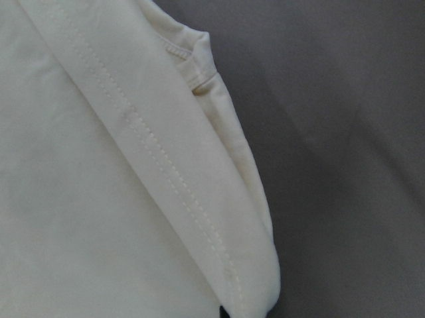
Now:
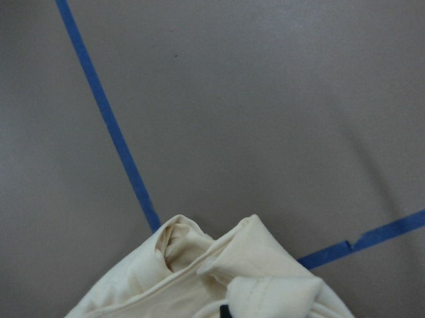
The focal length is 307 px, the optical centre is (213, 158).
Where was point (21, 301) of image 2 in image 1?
out of view
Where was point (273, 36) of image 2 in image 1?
out of view
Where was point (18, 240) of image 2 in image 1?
out of view
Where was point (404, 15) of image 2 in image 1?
out of view
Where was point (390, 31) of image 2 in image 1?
out of view
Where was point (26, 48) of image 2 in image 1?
out of view
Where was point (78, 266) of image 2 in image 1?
out of view
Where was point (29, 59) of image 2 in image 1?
out of view
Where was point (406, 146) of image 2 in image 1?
out of view
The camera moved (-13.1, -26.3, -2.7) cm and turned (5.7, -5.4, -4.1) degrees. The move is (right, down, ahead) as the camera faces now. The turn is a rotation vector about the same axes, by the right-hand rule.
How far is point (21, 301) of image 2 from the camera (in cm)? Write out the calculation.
In image 1: out of view, so can't triangulate
Estimated depth: about 27.2 cm
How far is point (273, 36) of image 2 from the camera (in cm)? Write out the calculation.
In image 1: out of view, so can't triangulate
Estimated depth: about 23.3 cm
